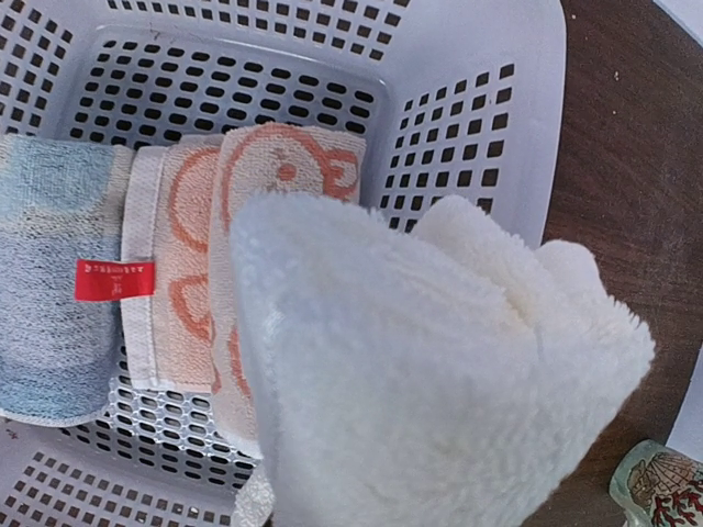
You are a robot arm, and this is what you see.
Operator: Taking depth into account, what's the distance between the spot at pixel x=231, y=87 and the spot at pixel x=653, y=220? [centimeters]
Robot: 33.2 centimeters.
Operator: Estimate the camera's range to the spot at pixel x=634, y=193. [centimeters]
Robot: 23.9 centimeters.
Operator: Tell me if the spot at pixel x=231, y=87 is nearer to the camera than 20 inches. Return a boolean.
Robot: True
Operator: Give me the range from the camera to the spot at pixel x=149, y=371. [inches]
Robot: 5.6 inches.
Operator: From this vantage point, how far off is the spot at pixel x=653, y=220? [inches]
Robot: 9.7 inches.
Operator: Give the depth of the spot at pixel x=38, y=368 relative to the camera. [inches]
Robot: 4.7 inches.
